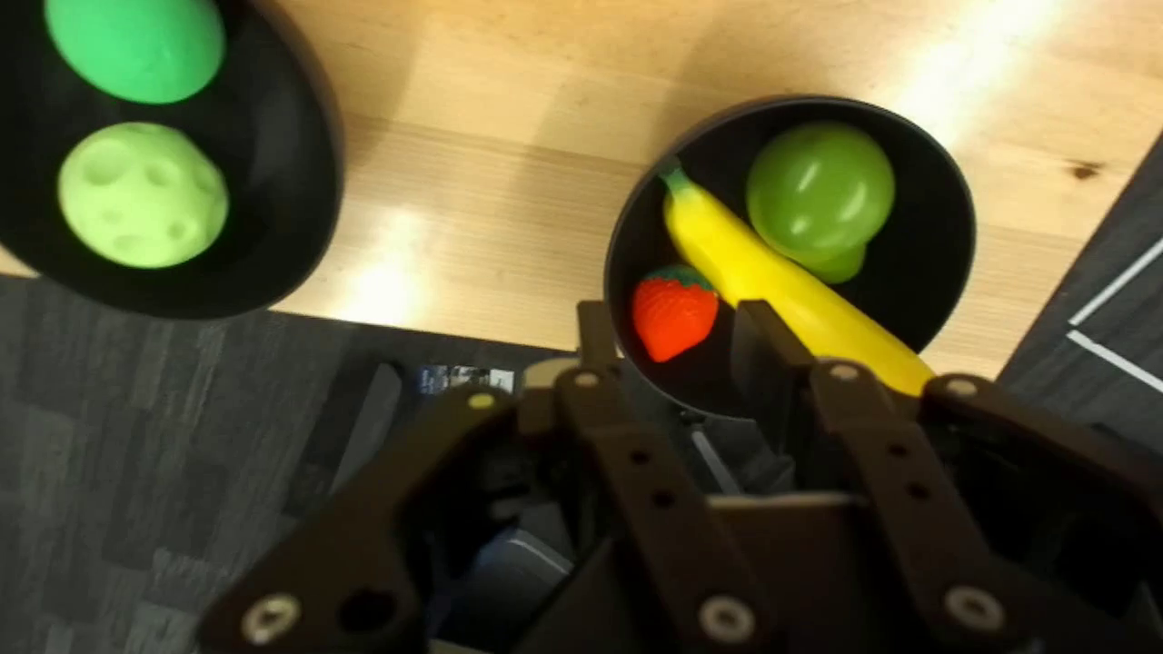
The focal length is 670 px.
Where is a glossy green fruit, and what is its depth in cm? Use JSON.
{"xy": [821, 190], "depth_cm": 30.1}
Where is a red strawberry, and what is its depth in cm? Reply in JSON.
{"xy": [672, 328], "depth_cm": 33.8}
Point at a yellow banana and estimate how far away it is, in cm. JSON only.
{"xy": [800, 295], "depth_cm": 31.6}
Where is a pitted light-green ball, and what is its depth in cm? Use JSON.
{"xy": [142, 195], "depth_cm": 29.4}
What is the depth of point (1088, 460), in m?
0.099
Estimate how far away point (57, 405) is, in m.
1.350
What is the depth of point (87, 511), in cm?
149.0
